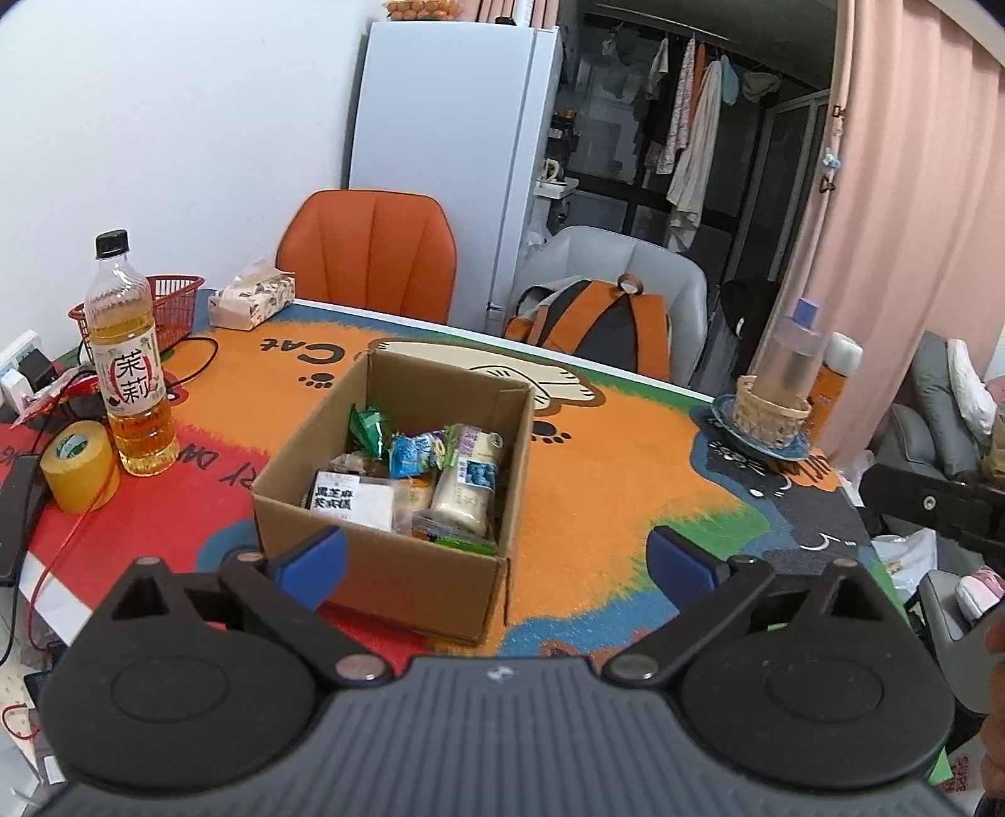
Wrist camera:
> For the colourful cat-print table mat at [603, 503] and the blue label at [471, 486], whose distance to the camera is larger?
The colourful cat-print table mat
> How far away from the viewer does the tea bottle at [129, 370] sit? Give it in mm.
298 millimetres
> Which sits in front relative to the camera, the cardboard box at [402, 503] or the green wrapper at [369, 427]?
The cardboard box
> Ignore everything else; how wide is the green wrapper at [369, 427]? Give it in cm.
4 centimetres
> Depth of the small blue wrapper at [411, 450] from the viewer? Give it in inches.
15 inches
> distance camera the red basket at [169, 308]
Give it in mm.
531 millimetres
